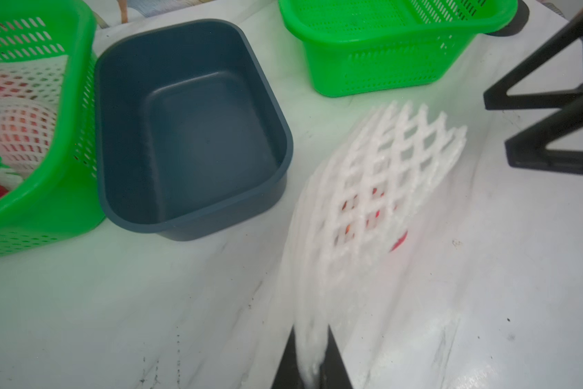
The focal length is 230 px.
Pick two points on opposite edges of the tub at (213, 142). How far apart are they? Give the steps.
Physical size ~ 16.3 cm
Edges: (96, 150), (281, 111)
Size in the image = sqrt((281 - 96)**2 + (150 - 111)**2) = 189 px
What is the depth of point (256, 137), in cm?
28.5
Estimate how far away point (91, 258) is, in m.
0.224
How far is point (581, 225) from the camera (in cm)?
25.0
